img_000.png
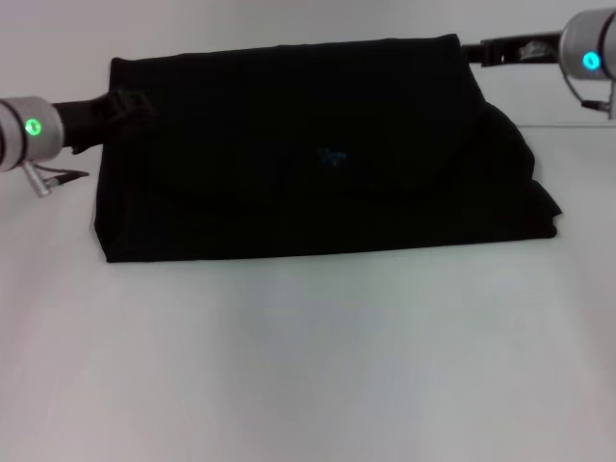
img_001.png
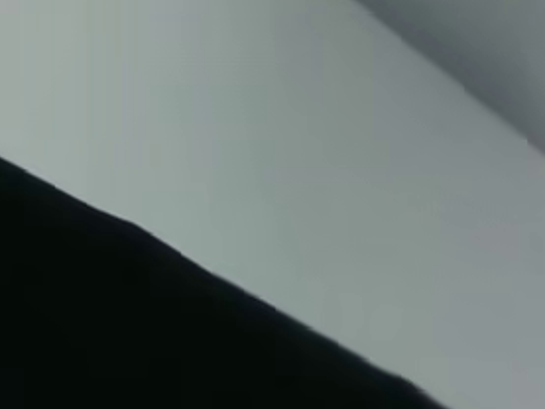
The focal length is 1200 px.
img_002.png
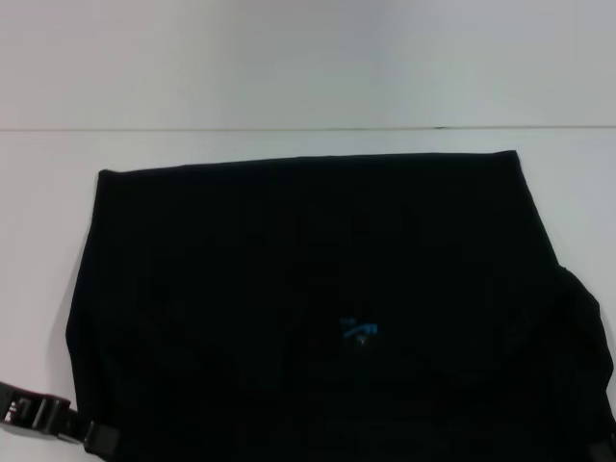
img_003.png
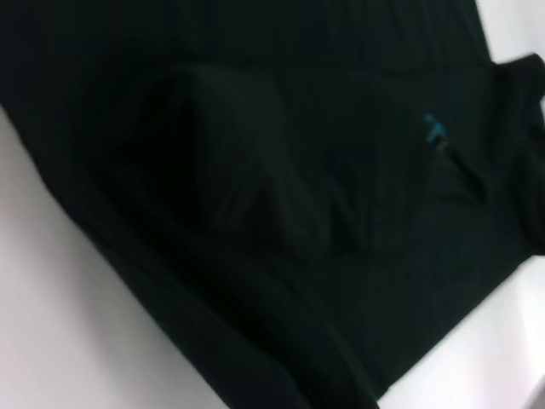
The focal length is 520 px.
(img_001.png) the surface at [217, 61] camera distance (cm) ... 60.4
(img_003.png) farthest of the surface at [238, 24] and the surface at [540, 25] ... surface at [540, 25]
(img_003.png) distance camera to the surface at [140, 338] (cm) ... 20.1
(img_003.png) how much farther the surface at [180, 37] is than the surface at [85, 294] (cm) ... 5.3
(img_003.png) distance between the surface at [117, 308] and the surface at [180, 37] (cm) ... 12.6
